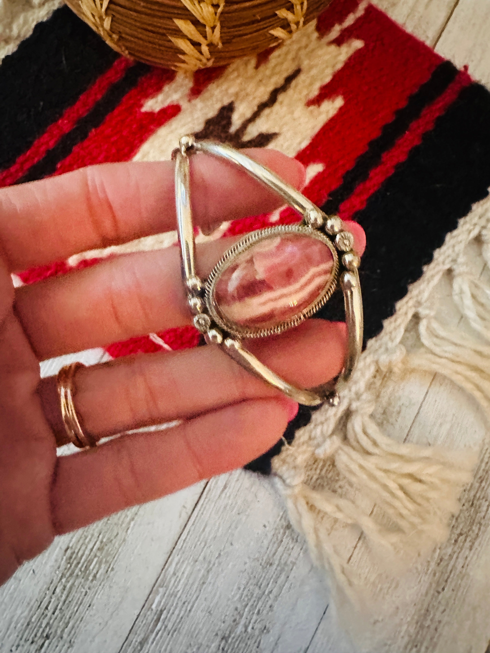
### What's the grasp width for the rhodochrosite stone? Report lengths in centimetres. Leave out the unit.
1.7

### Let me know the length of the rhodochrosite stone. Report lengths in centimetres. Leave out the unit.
2.6

